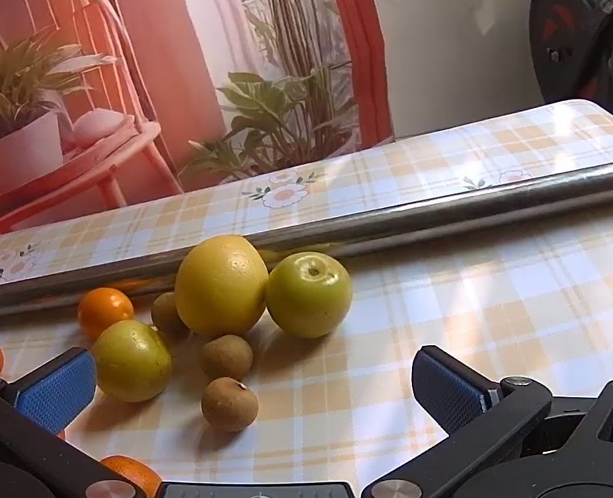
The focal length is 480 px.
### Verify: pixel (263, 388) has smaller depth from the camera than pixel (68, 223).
Yes

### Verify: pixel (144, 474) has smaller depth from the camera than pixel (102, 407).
Yes

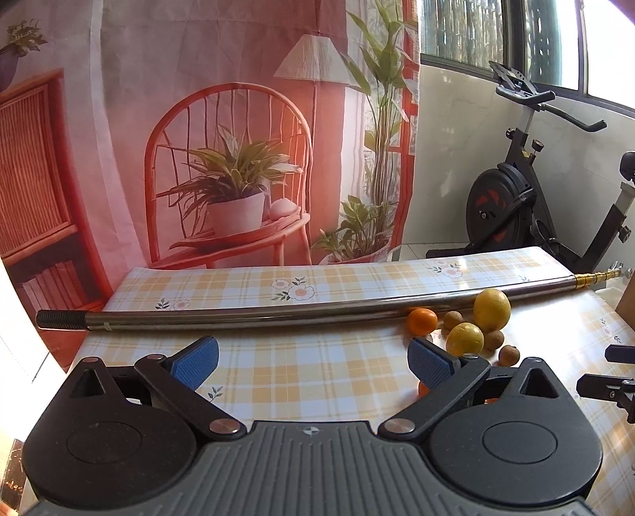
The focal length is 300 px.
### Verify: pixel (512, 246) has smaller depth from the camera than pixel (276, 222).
No

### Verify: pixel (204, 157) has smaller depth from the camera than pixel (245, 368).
No

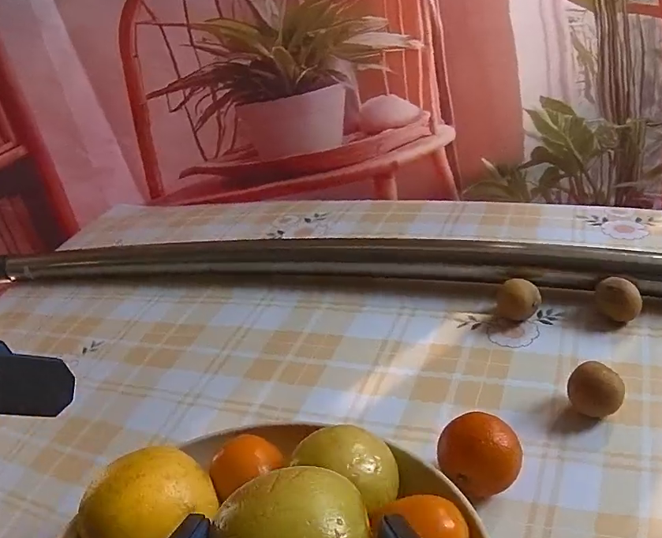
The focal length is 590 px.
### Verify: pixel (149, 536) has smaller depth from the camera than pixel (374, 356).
Yes

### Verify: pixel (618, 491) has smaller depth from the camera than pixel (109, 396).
Yes

